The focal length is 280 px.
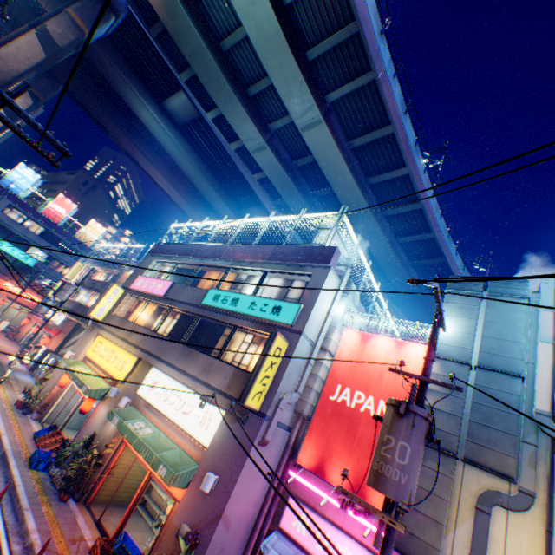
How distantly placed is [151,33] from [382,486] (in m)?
28.6

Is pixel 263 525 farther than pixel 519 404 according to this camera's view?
Yes

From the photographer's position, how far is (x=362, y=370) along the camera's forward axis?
9.76 meters

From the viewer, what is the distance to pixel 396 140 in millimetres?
18828

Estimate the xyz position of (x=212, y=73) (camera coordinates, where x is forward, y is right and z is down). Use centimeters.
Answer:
(1906, -450, -1403)

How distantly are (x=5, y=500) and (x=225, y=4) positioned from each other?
25.6m

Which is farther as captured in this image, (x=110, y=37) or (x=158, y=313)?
(x=110, y=37)

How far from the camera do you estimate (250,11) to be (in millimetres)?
15086

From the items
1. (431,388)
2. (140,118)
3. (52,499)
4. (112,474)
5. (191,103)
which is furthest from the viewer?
(140,118)

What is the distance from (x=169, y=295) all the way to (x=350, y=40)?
17825 millimetres

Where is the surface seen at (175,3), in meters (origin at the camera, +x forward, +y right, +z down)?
(16.38, -6.01, -16.20)

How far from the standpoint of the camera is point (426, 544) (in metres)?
6.46

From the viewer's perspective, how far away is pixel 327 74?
1752 centimetres

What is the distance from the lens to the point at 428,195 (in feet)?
75.5

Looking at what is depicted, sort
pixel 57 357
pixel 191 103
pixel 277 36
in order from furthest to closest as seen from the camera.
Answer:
pixel 191 103 > pixel 57 357 > pixel 277 36

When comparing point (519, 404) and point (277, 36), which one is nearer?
point (519, 404)

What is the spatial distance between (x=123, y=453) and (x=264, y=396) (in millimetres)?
7558

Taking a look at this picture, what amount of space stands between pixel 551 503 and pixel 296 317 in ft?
25.3

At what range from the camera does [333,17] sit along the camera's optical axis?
1509 centimetres

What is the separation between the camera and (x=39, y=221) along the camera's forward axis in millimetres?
42656

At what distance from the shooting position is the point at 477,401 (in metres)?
7.54

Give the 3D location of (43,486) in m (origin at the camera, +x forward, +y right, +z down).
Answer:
(10.43, -8.78, 7.87)

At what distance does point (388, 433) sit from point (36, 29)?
28.0 meters
